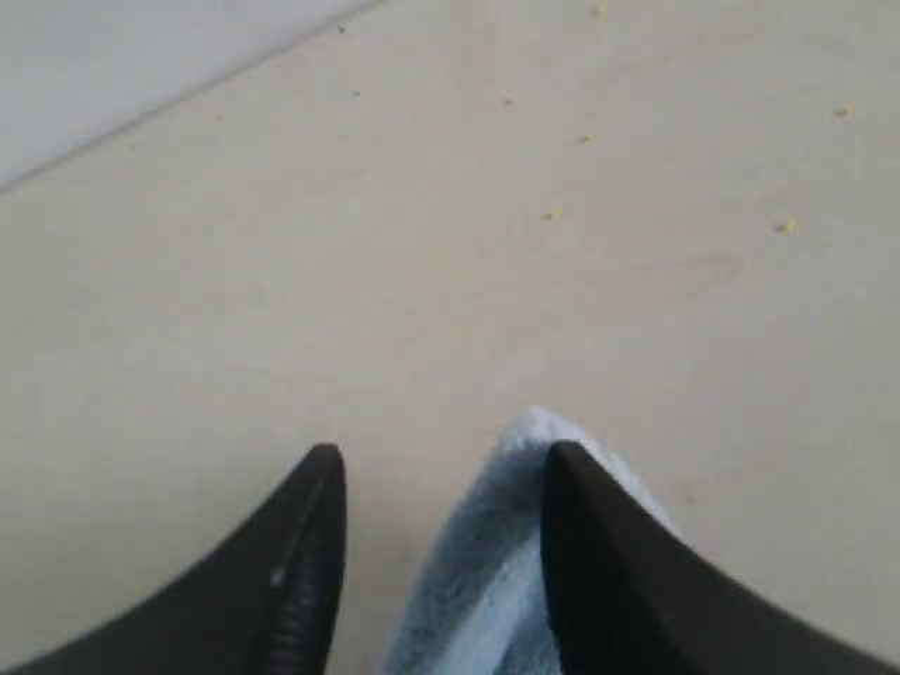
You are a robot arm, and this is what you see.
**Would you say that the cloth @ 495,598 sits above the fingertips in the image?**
no

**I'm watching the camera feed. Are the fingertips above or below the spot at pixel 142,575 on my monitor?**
above

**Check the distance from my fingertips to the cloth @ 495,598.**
2.3 centimetres

